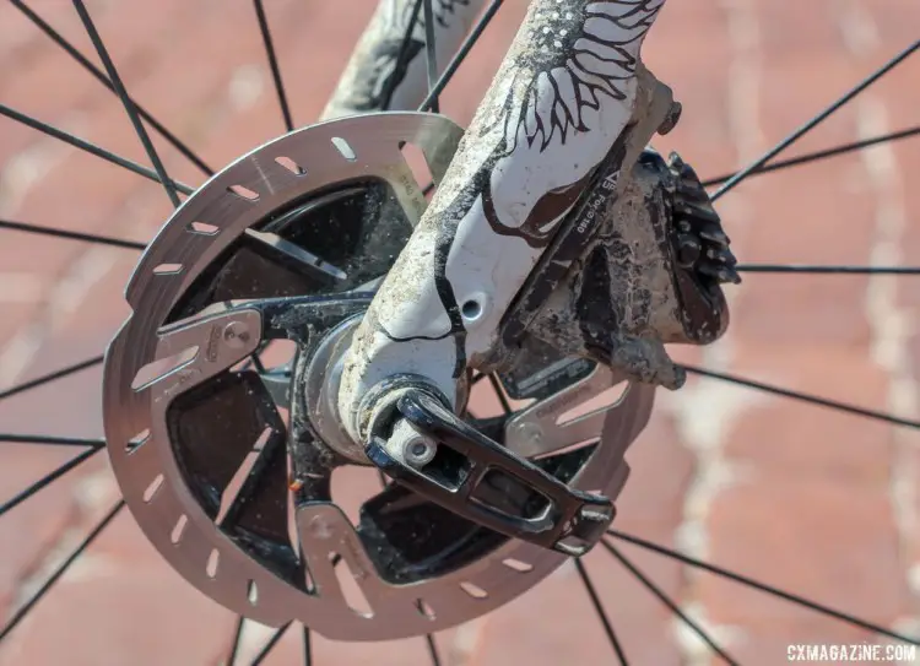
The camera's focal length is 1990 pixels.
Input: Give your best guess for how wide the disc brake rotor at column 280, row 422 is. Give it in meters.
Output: Just about 0.138 m.
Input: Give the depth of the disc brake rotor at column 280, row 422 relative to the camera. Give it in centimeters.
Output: Close to 55.9 cm.
